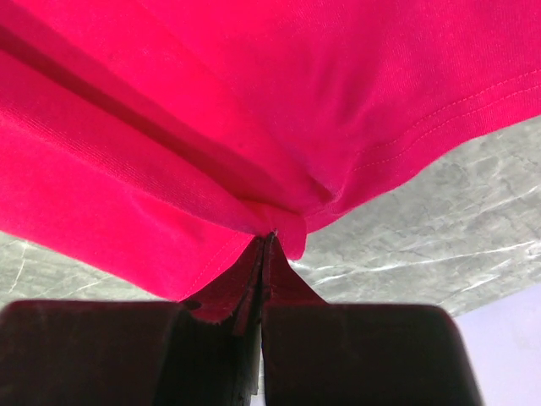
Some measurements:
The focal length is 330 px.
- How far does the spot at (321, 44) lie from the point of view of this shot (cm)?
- Roughly 10.2 cm
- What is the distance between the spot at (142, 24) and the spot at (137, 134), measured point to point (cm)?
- Roughly 3.8 cm
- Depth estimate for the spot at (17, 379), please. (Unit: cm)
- Roughly 3.0 cm
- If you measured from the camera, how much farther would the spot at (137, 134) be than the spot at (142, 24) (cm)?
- Roughly 2.5 cm
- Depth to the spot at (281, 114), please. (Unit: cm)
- Roughly 12.0 cm
